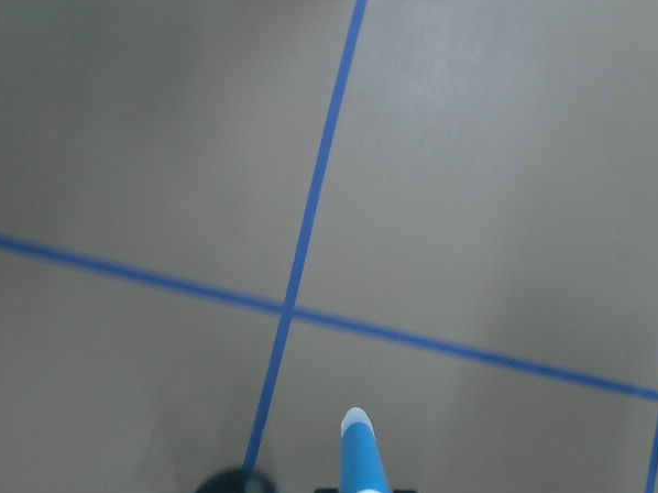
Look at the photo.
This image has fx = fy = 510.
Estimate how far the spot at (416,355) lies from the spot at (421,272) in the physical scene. 76 millimeters.
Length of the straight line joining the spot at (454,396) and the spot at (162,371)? 260 millimeters.
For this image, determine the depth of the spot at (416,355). 463 millimeters.
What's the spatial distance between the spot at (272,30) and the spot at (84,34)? 162 millimeters.
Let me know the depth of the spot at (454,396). 467 millimeters.
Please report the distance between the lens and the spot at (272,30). 459 millimeters.
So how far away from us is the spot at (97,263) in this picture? 420 millimeters.
